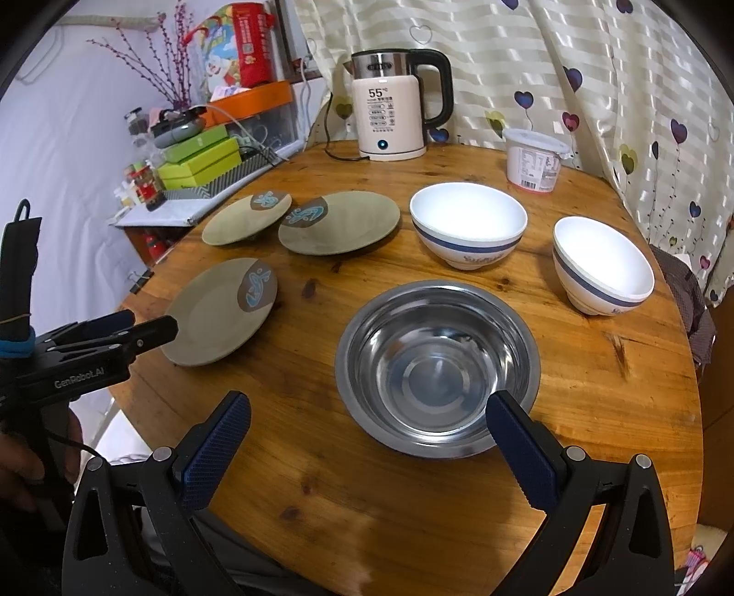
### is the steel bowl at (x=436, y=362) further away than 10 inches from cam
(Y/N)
N

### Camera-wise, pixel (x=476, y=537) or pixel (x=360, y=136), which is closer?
pixel (x=476, y=537)

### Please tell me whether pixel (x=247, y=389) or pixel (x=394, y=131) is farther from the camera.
pixel (x=394, y=131)

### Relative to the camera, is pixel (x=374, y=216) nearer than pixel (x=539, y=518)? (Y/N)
N

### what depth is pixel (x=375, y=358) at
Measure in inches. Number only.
7.6

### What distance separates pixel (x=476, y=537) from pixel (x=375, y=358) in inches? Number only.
5.5

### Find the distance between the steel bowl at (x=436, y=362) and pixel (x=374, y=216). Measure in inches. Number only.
8.2

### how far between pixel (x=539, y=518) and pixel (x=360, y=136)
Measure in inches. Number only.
25.0

